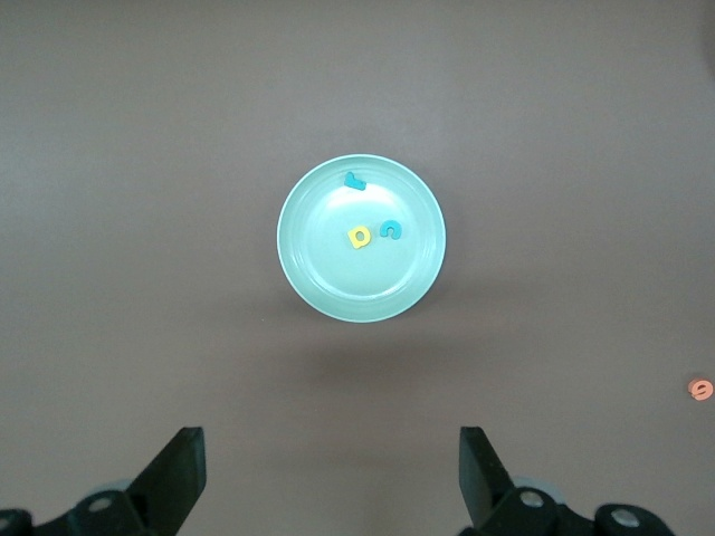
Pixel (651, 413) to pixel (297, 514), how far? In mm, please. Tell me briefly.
Between pixel (651, 413) and pixel (297, 514), the distance is 488 millimetres.

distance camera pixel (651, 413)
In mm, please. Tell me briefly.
Pixel (651, 413) lies at roughly 551 millimetres from the camera.

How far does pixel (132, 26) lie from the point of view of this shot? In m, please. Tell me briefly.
From the viewpoint of this photo, pixel (132, 26) is 0.507 metres away.

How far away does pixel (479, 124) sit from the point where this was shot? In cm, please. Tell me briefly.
The camera sees pixel (479, 124) at a depth of 50.7 centimetres.

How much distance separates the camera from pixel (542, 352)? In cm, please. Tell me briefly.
Along the camera's viewing axis, pixel (542, 352) is 54.5 centimetres out.

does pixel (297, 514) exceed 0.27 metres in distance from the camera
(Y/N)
Y

